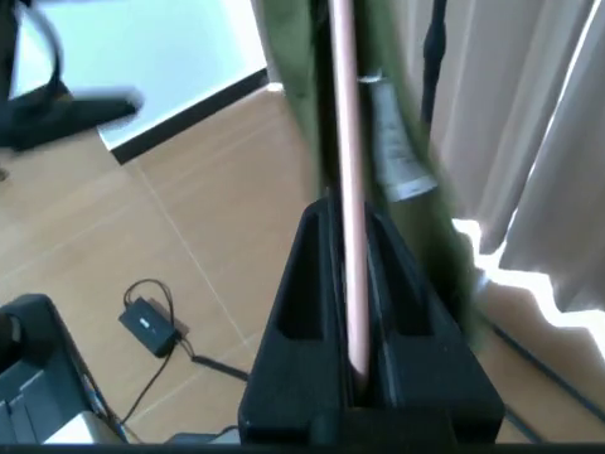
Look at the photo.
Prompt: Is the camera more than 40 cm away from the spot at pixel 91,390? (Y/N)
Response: Y

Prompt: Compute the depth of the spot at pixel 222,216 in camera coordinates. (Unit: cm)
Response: 154.4 cm

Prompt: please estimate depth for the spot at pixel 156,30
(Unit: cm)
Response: 168.8 cm

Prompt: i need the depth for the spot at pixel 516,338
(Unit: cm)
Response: 107.3 cm

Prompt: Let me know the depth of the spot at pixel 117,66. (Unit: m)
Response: 1.673 m

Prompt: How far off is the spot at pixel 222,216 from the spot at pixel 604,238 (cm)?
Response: 117.7 cm

